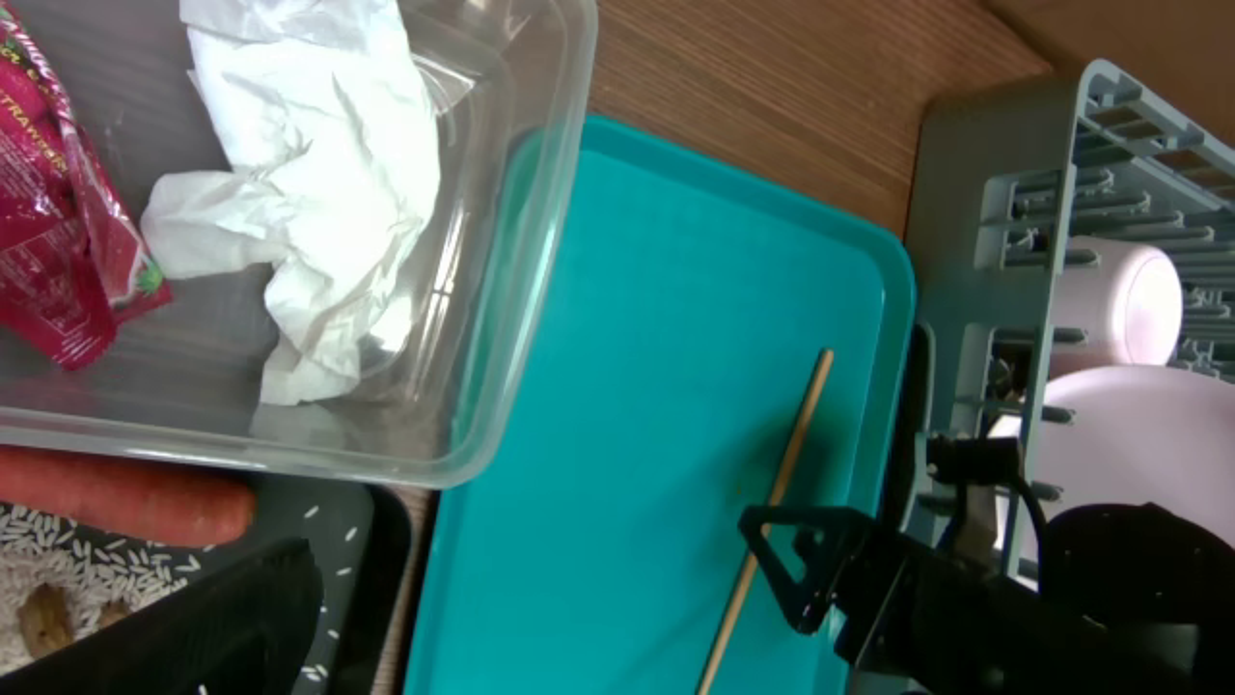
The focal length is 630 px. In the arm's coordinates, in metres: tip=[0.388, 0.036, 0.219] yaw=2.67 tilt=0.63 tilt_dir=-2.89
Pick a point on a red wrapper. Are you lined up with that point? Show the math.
Red wrapper: at (80, 271)
Where the gripper would land, going straight down: (389, 396)
Error right in the picture: about -0.106 m
Error up in the picture: about 0.053 m
Picture right, in the arm's axes = (cos(yaw), sin(yaw)) = (cos(2.67), sin(2.67)) = (-0.891, 0.454)
Picture up, in the arm's axes = (-sin(yaw), cos(yaw)) = (-0.454, -0.891)
Move = error right * picture right + error up * picture up = -0.106 * (-0.891, 0.454) + 0.053 * (-0.454, -0.891) = (0.070, -0.095) m
Goal = tip + move = (0.388, 0.036) + (0.070, -0.095) = (0.458, -0.059) m
Distance to move = sqrt(0.070^2 + (-0.095)^2) = 0.118 m
Lined up (within 0.02 m)? 0.118 >= 0.02, so no
